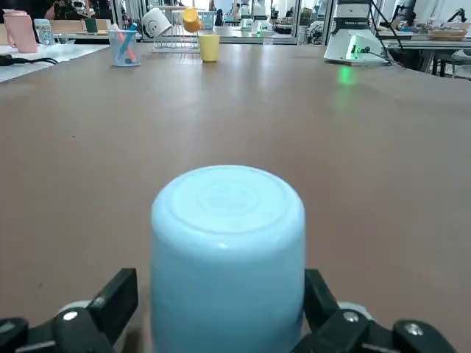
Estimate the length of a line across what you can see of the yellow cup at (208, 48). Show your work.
Real span: about 6.3 cm
Edge pixels: (200, 48), (218, 48)
Span in pixels = 218 - 200 = 18 px
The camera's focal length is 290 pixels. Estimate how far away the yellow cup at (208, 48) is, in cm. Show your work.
Depth = focal length * real span / span in pixels = 290 * 6.3 / 18 = 101.5 cm
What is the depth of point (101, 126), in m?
0.407
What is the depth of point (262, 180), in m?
0.119
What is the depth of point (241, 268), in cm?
9.3
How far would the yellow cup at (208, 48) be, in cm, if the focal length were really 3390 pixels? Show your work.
Depth = focal length * real span / span in pixels = 3390 * 6.3 / 18 = 1186.5 cm
